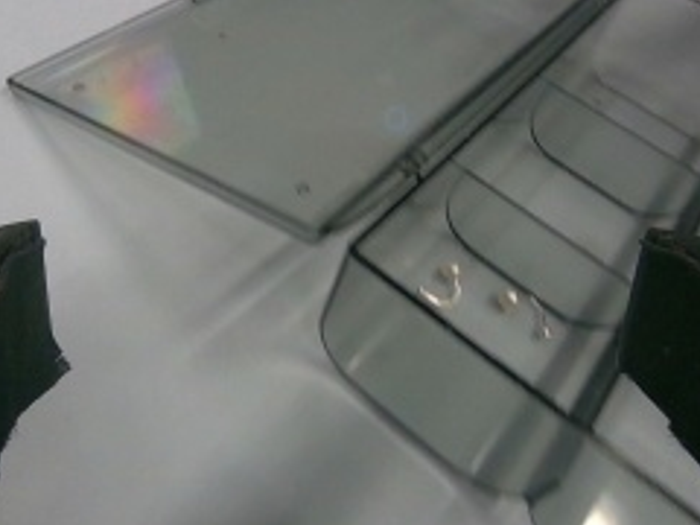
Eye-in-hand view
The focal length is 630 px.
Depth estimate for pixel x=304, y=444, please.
151 millimeters
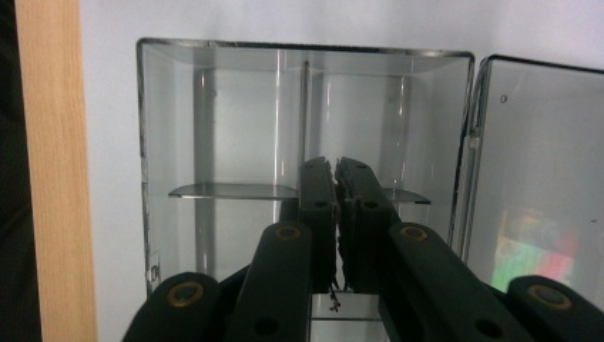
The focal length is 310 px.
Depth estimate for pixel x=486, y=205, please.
166 millimeters
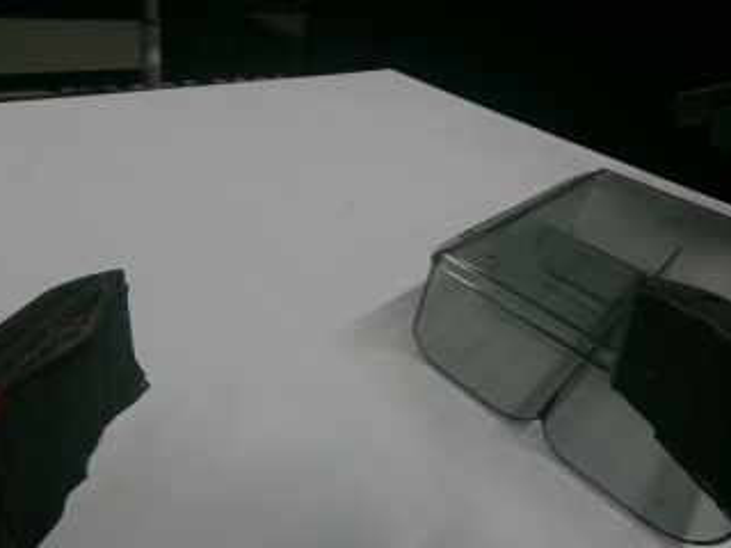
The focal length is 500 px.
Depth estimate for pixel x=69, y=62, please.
1481 millimeters
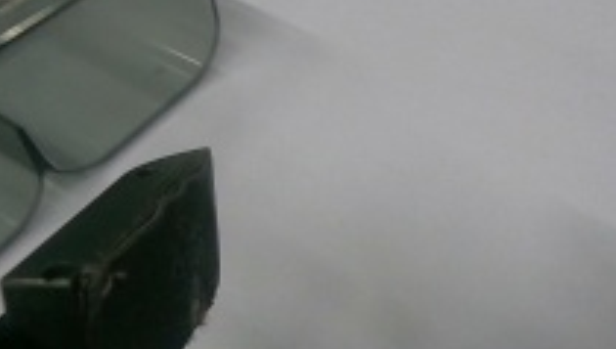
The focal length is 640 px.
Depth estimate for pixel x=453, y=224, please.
149 millimeters
